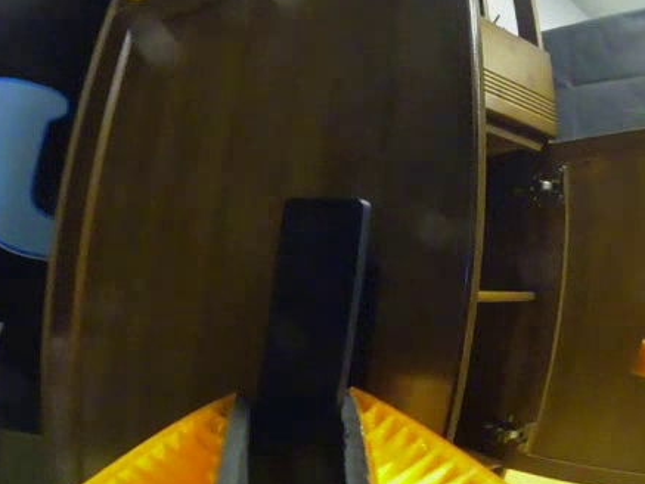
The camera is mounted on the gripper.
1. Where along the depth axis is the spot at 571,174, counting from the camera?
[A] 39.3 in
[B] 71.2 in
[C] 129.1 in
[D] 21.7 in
D
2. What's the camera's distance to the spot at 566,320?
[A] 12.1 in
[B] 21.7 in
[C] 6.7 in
B
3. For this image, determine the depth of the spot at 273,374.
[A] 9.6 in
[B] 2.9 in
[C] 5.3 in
C
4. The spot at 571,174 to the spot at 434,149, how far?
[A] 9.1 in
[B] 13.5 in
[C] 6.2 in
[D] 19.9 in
D
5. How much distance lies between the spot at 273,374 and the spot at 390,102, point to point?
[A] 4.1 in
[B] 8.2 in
A
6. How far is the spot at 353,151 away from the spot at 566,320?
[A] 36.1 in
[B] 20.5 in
B
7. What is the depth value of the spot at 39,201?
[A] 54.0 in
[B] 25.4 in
B
